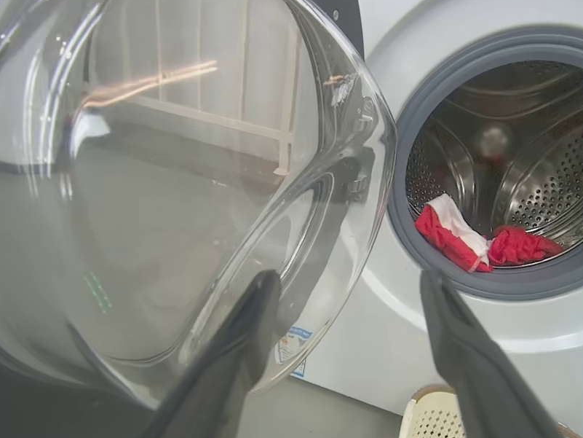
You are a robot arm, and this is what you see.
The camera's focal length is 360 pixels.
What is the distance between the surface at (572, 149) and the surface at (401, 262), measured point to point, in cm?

About 40.6cm.

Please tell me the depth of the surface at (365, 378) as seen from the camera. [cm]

About 58.6cm.

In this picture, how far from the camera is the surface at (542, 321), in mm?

About 439mm.

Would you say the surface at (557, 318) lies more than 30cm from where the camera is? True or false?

True.

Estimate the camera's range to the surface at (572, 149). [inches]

About 22.5in.

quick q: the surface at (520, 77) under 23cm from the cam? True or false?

False.

